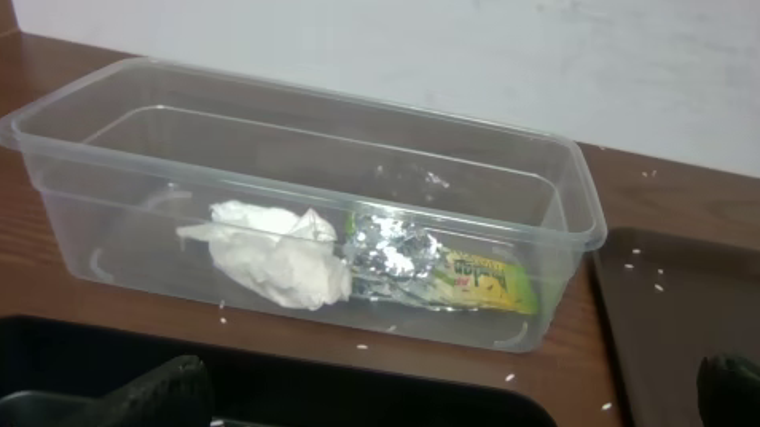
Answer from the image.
<question>In order to align with the black tray at (31,365), should the arm translate left or right?</question>
<answer>Left.</answer>
<question>From the fingertips, how far forward (along the gripper axis) is the black tray at (31,365)? Roughly is fine.</question>
<answer>4 in.</answer>
